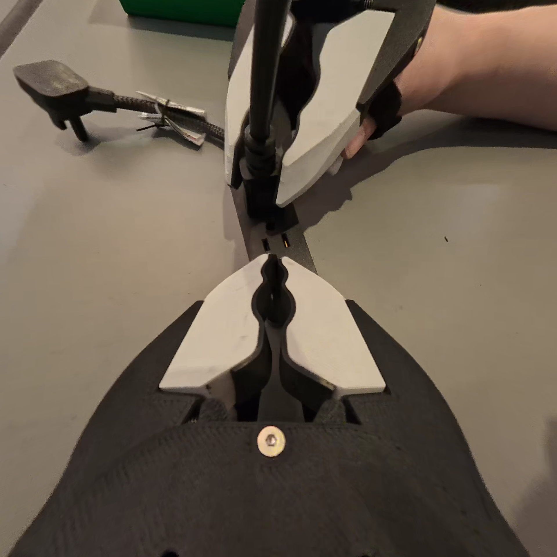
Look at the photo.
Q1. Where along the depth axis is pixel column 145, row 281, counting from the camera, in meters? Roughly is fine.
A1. about 0.16 m

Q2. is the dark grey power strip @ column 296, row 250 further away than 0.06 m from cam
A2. yes

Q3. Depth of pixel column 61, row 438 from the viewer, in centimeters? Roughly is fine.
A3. about 13 cm

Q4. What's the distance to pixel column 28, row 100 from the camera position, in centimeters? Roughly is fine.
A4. about 21 cm

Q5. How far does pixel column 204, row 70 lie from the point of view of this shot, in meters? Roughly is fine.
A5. about 0.23 m

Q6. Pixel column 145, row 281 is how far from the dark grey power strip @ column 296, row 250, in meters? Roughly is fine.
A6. about 0.11 m

